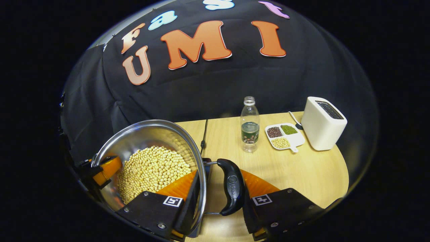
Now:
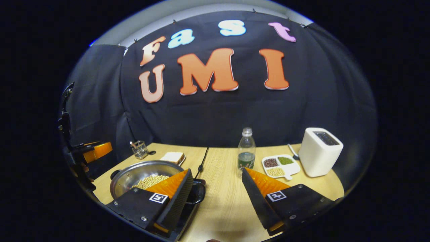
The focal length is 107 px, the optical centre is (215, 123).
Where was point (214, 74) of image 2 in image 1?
[203, 45]
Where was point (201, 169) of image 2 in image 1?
[204, 146]
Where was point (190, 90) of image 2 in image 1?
[179, 64]
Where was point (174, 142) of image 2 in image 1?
[171, 119]
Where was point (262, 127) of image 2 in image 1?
[262, 95]
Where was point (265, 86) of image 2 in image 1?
[261, 54]
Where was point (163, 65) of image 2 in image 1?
[146, 46]
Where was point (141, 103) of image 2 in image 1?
[130, 87]
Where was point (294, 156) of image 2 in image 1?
[297, 124]
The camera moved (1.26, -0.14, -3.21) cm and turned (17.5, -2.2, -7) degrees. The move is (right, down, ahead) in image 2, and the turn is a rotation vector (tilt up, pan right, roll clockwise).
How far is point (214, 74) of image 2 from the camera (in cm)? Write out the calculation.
In image 1: (203, 45)
Lens distortion: too large to triangulate
Estimated depth ≈ 61.5 cm
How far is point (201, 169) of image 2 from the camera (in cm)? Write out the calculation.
In image 1: (204, 146)
Lens distortion: too large to triangulate
Estimated depth ≈ 46.0 cm
